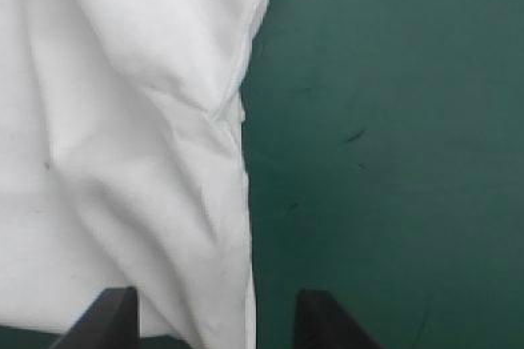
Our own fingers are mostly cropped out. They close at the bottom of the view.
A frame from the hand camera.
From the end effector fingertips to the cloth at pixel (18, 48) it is 15 centimeters.
